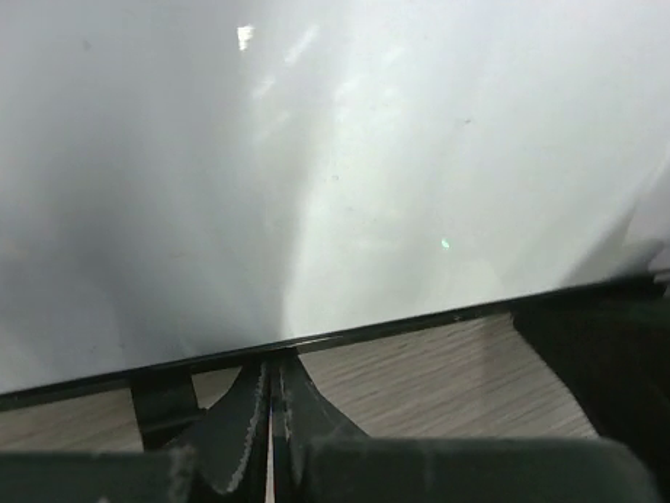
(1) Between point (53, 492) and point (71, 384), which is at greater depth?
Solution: point (71, 384)
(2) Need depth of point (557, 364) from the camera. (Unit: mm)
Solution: approximately 181 mm
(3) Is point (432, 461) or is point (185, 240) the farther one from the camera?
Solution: point (185, 240)
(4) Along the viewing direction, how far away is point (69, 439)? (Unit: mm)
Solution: approximately 141 mm
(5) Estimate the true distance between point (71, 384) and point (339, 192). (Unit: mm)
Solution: approximately 85 mm
